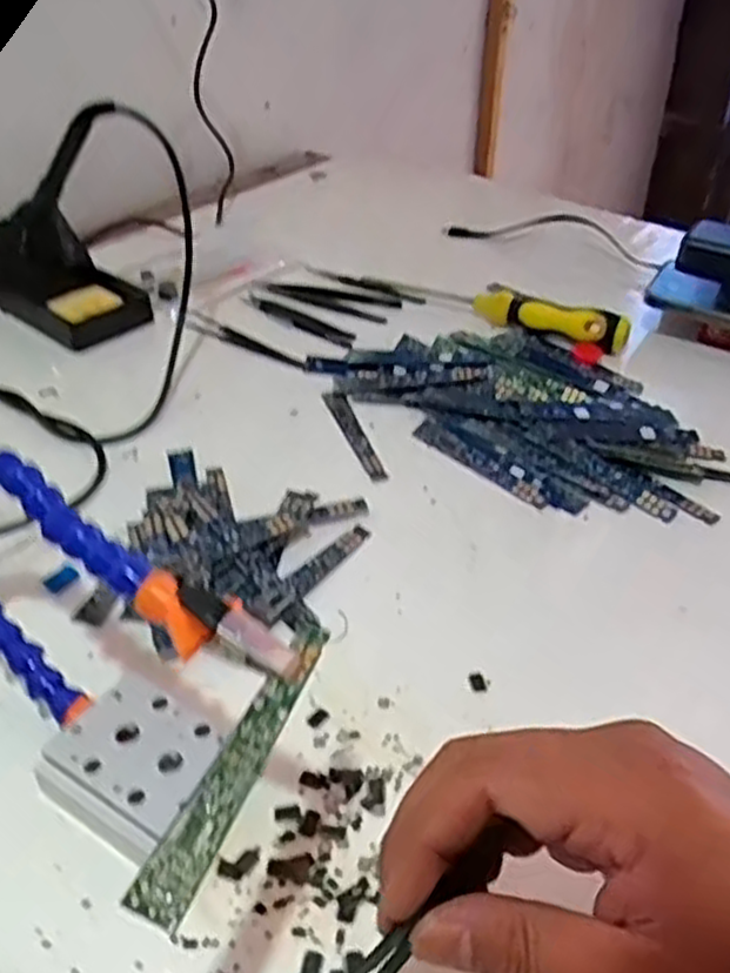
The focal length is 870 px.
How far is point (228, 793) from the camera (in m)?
0.246
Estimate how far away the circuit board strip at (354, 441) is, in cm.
54.4
